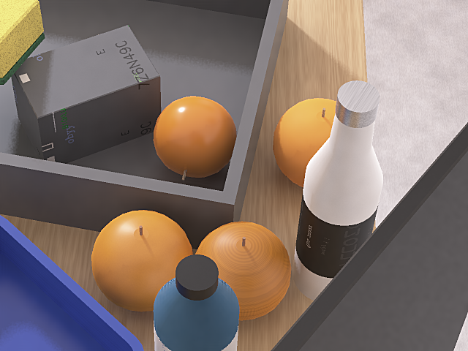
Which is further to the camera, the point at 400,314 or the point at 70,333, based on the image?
the point at 70,333

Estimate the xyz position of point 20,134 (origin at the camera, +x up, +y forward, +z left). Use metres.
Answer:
(0.038, 1.083, 0.199)

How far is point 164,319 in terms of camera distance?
833mm

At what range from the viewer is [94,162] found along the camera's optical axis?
1.066 m

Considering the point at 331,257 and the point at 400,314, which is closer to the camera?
the point at 400,314

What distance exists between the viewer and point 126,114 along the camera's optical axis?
105.2 centimetres

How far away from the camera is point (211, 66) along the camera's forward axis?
114.4cm

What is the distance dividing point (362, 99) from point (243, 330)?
24.9 centimetres

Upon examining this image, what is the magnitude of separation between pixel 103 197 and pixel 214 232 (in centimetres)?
10.3

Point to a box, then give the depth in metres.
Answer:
(88, 96), 1.016 metres

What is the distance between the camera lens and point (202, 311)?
819mm

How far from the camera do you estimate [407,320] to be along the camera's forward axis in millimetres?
571

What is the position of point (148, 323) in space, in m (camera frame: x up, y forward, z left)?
(-0.123, 0.968, 0.071)

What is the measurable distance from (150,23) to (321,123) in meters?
0.257

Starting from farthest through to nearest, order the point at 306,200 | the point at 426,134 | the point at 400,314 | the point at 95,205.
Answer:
the point at 426,134 → the point at 95,205 → the point at 306,200 → the point at 400,314

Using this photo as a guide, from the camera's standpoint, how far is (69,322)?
0.963m

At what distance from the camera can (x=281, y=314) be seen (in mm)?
978

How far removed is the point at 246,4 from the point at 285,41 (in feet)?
0.178
